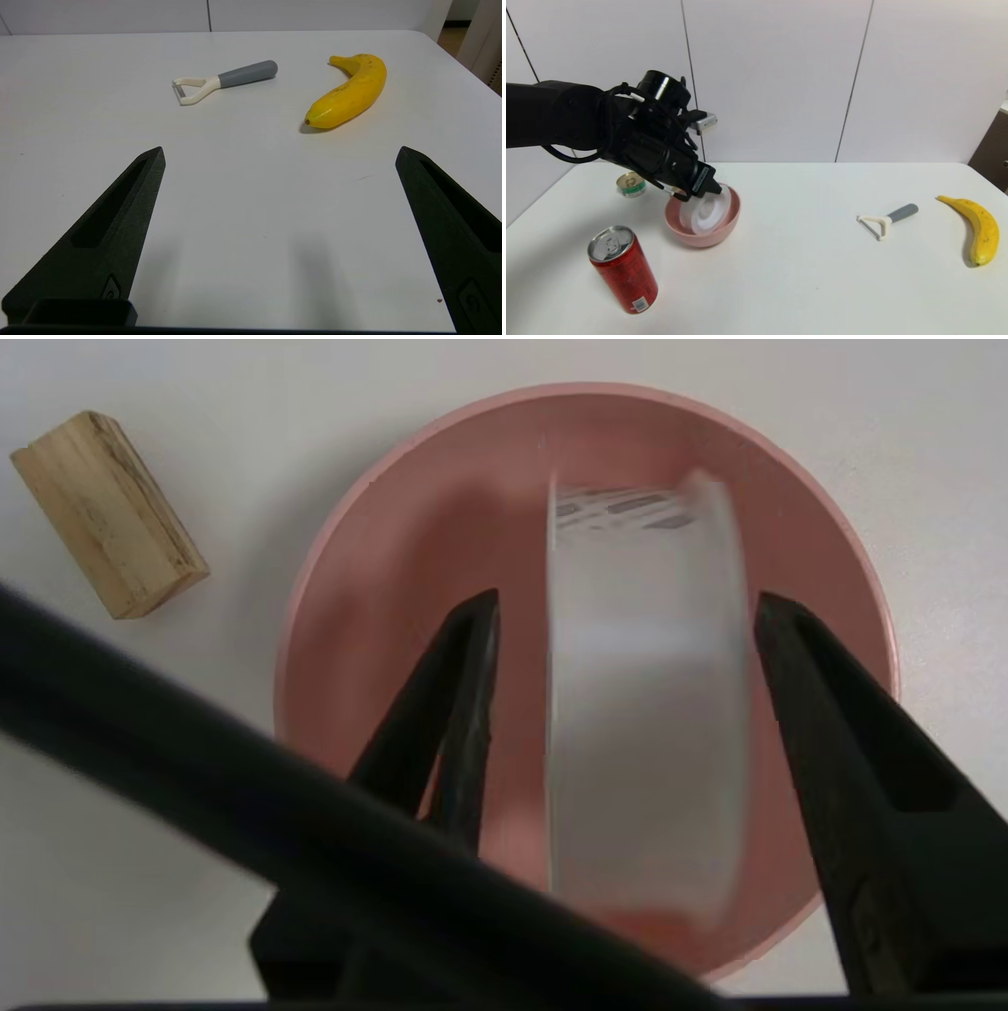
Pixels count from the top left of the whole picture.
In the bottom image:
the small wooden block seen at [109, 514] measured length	6.4 centimetres
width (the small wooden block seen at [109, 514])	3.4 centimetres
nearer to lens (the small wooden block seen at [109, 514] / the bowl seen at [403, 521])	the bowl
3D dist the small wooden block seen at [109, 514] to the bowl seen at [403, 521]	11.1 centimetres
